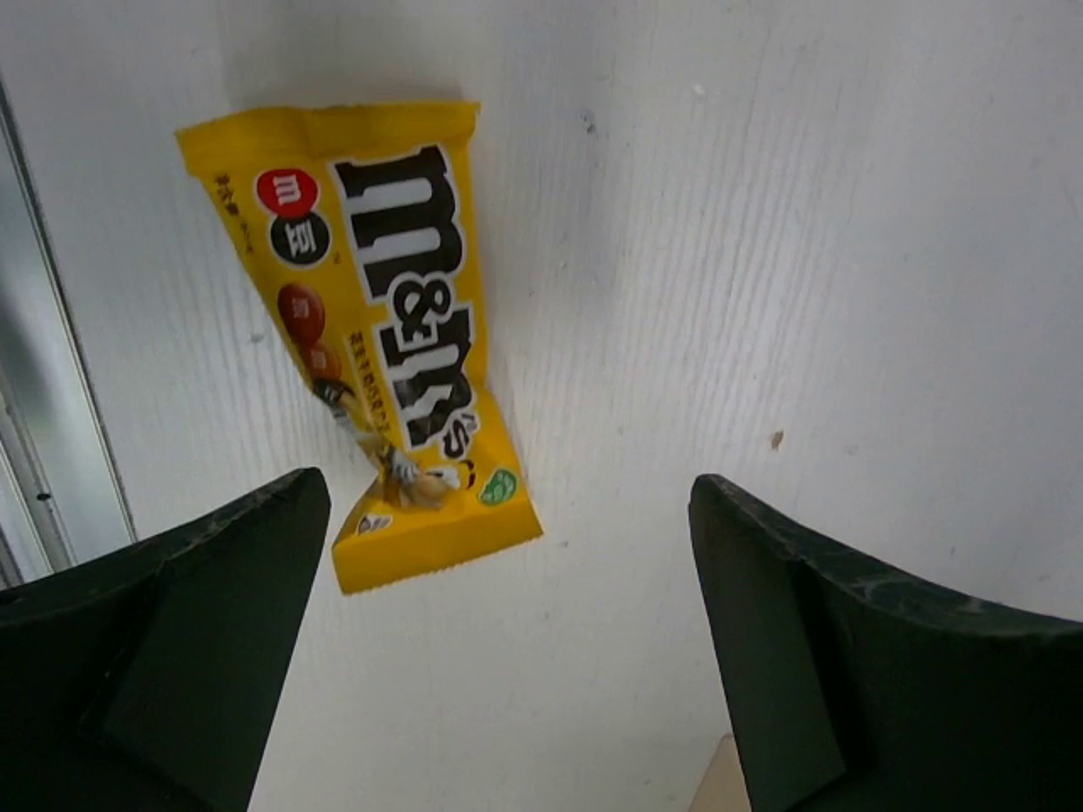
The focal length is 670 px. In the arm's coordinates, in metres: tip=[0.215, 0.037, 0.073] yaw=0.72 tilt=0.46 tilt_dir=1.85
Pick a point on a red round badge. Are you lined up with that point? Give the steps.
Red round badge: pixel (288, 193)
Spot straight below the gripper: (482, 414)
Gap right in the picture ~ -0.041 m
Gap up in the picture ~ 0.060 m
Picture right, in the arm's axes = (cos(yaw), sin(yaw)) = (cos(0.72), sin(0.72)) = (0.752, 0.659)
Picture up, in the arm's axes = (-sin(yaw), cos(yaw)) = (-0.659, 0.752)
Move = gap right * picture right + gap up * picture up = -0.041 * (0.752, 0.659) + 0.060 * (-0.659, 0.752) = (-0.070, 0.018) m
Goal = tip + move = (0.215, 0.037) + (-0.070, 0.018) = (0.145, 0.055) m
Distance to move = sqrt((-0.070)**2 + 0.018**2) = 0.072 m
Lined up (within 0.02 m)? 0.072 >= 0.02, so no
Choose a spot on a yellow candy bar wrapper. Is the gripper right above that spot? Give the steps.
Yellow candy bar wrapper: pixel (344, 203)
Spot straight below the gripper: (482, 414)
Gap right in the picture ~ -0.030 m
Gap up in the picture ~ 0.057 m
Picture right, in the arm's axes = (cos(yaw), sin(yaw)) = (cos(0.72), sin(0.72)) = (0.752, 0.659)
Picture up, in the arm's axes = (-sin(yaw), cos(yaw)) = (-0.659, 0.752)
Move = gap right * picture right + gap up * picture up = -0.030 * (0.752, 0.659) + 0.057 * (-0.659, 0.752) = (-0.060, 0.023) m
Goal = tip + move = (0.215, 0.037) + (-0.060, 0.023) = (0.155, 0.060) m
Distance to move = sqrt((-0.060)**2 + 0.023**2) = 0.064 m
Lined up (within 0.02 m)? 0.064 >= 0.02, so no
